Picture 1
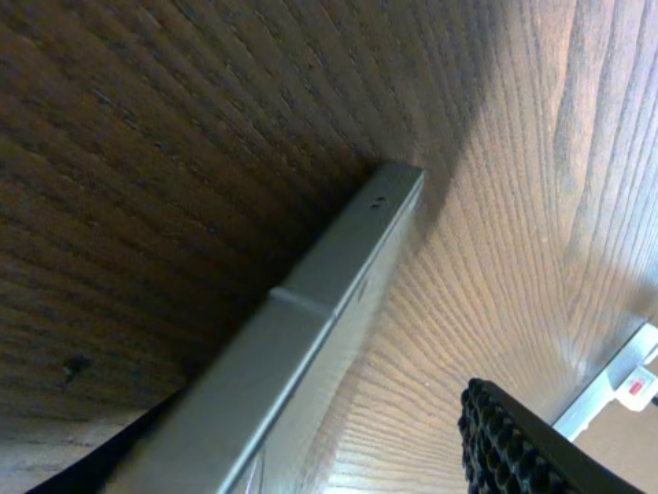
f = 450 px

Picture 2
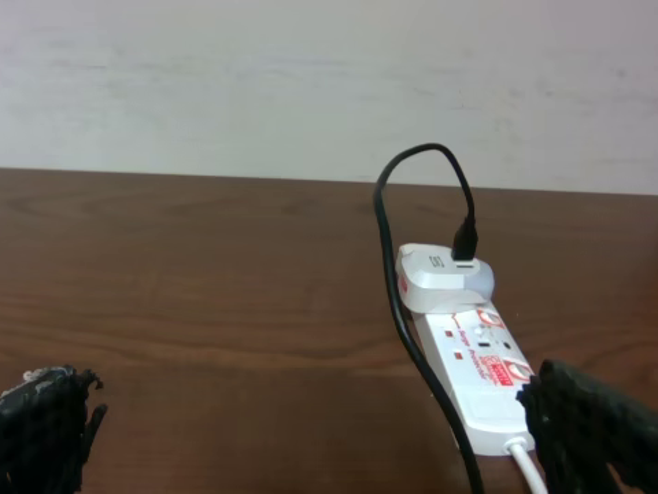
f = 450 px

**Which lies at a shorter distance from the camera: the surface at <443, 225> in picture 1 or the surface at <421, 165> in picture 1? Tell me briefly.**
That's the surface at <421, 165> in picture 1.

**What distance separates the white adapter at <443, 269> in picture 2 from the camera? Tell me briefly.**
Estimated at 34.3 cm.

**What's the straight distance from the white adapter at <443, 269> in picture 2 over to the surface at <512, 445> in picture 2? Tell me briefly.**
I'd say 12.7 cm.

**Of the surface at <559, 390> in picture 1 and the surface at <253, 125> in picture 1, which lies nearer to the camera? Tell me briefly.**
The surface at <253, 125> in picture 1, it seems.

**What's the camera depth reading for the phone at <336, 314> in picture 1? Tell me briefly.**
5.7 cm or so.

